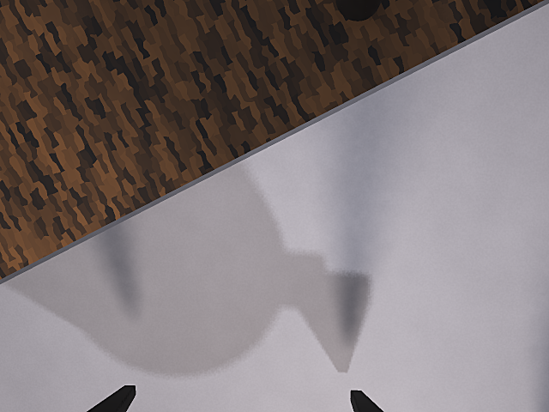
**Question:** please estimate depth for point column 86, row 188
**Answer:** Approx. 78 cm.

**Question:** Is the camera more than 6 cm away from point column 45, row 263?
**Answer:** Yes.

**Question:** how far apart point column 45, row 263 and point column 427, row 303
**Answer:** Approx. 15 cm.

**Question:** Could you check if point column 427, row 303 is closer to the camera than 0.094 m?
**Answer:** No.

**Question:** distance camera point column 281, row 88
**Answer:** Approx. 74 cm.

